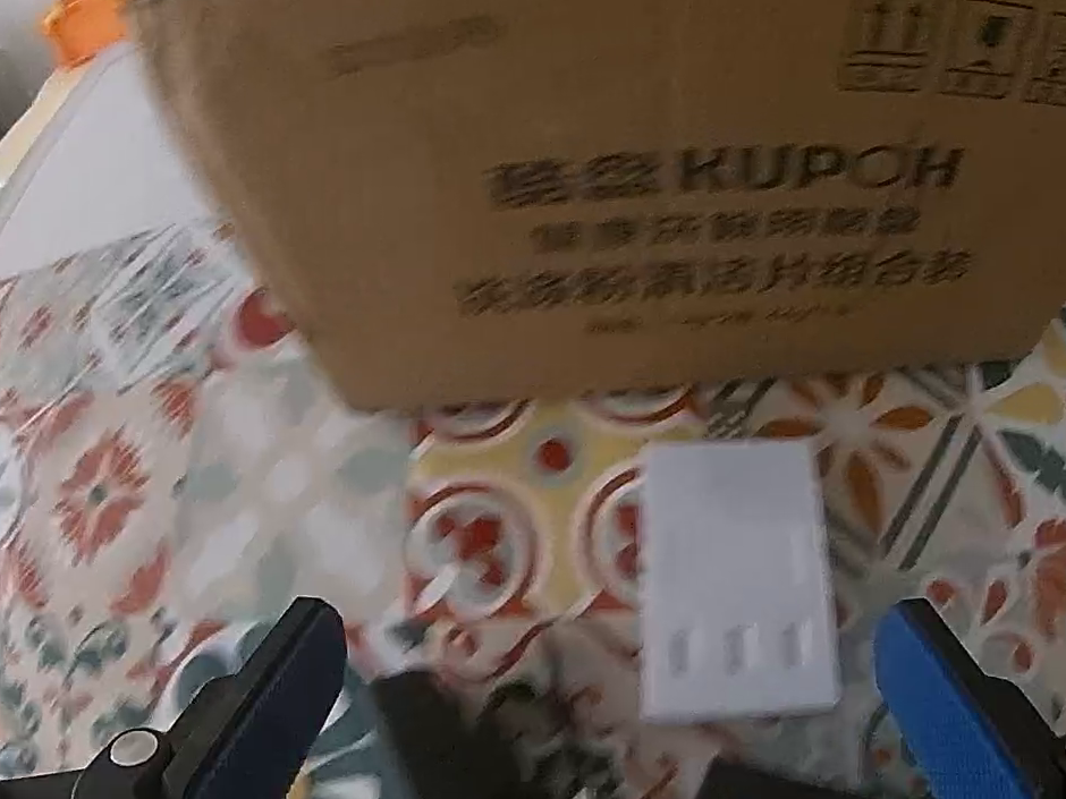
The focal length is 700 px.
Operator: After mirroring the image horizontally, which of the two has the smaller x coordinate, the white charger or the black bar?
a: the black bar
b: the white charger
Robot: b
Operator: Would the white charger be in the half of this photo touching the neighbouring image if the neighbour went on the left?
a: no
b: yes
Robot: a
